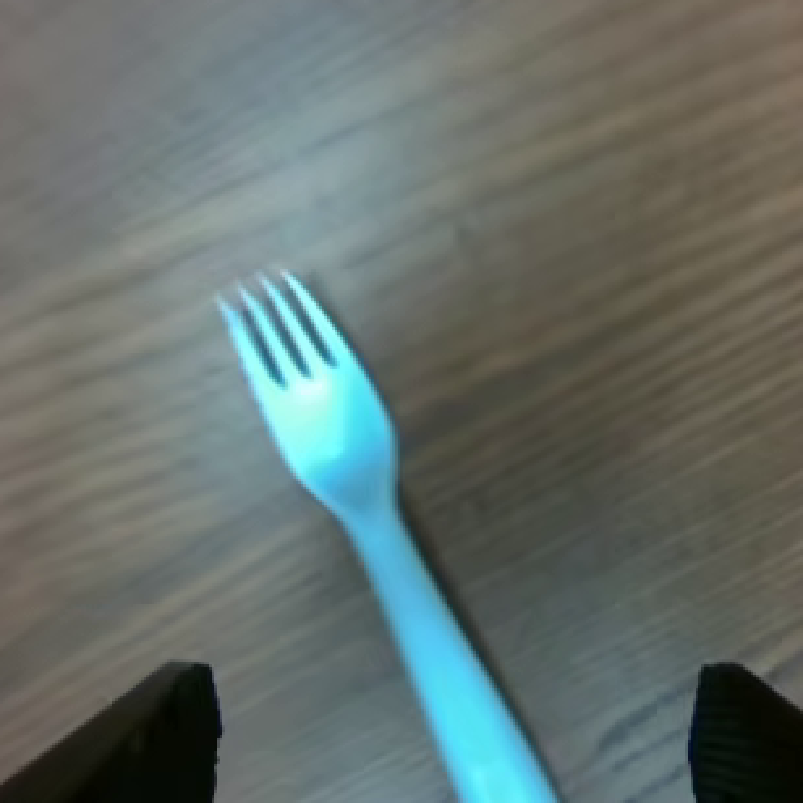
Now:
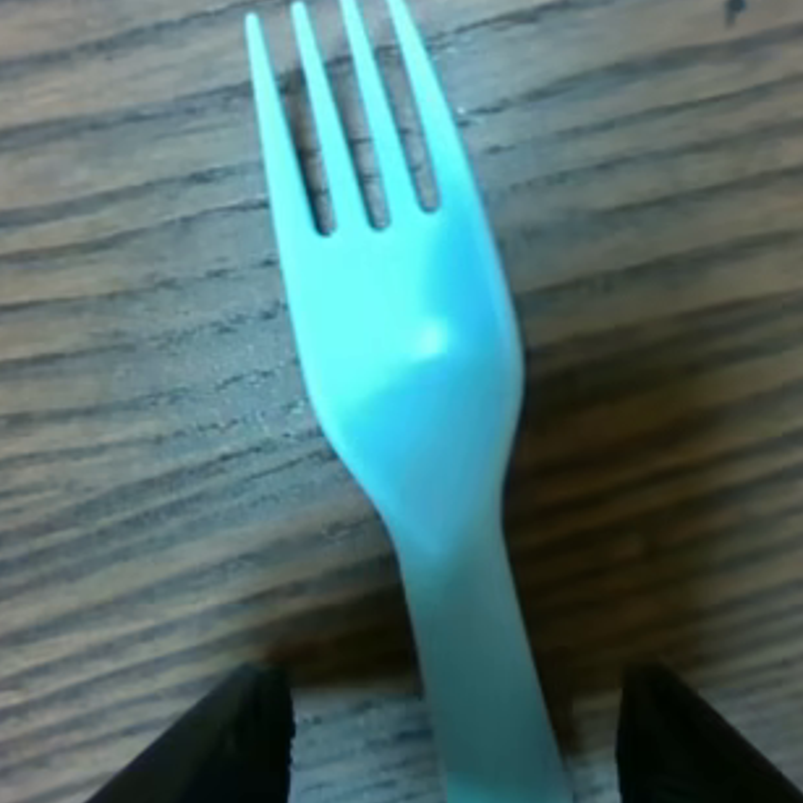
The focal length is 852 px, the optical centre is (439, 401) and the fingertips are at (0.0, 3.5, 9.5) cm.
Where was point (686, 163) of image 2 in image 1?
[456, 312]
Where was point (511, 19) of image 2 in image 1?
[354, 263]
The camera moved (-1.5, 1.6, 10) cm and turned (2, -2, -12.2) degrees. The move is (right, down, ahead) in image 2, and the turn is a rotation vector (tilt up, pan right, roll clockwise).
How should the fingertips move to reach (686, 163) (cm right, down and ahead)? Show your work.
Match in image 1: (456, 312)
Lens distortion: small
With the camera's turn undone = (456, 312) rotated by (-2, 2, 12.2) degrees = (501, 350)
Disparity in y = 350 - 163 = 187 px
Pixels from centre = 350 - 401 = -51 px
Depth = (focal length · move down - pixels from centre · move ahead) / disparity = (852 · 1.6 - (-51) · 10) / 187 = (1363.2 - (-510)) / 187 = 1873.2 / 187 = 10.0 cm
Right of the camera = (x - centre x) · depth / focal length = (686 - 439) · 10.0 / 852 = 2.9 cm
Down from the camera = (y - centre y) · depth / focal length = (163 - 401) · 10.0 / 852 = -2.8 cm
Offset = (right, down, depth) - fingertips = (2.9, -2.8, 10.0) - (0.0, 3.5, 9.5) = (2.9, -6.3, 0.5) cm
Between the fingers? no
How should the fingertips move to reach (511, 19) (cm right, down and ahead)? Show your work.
Match in image 1: (354, 263)
Lens distortion: small
With the camera's turn undone = (354, 263) rotated by (-2, 2, 12.2) degrees = (412, 282)
Disparity in y = 282 - 19 = 263 px
Pixels from centre = 282 - 401 = -119 px
Depth = (focal length · move down - pixels from centre · move ahead) / disparity = (852 · 1.6 - (-119) · 10) / 263 = (1363.2 - (-1190)) / 263 = 2553.2 / 263 = 9.7 cm
Right of the camera = (x - centre x) · depth / focal length = (511 - 439) · 9.7 / 852 = 0.8 cm
Down from the camera = (y - centre y) · depth / focal length = (19 - 401) · 9.7 / 852 = -4.3 cm
Offset = (right, down, depth) - fingertips = (0.8, -4.3, 9.7) - (0.0, 3.5, 9.5) = (0.8, -7.8, 0.2) cm
Between the fingers? no
